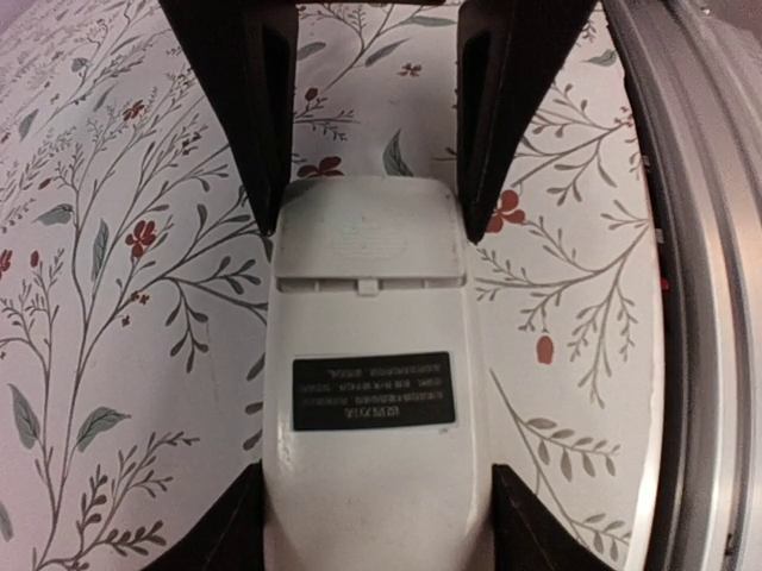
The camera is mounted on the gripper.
At its longest, the black label at x=353, y=393 measures roughly 4 cm.
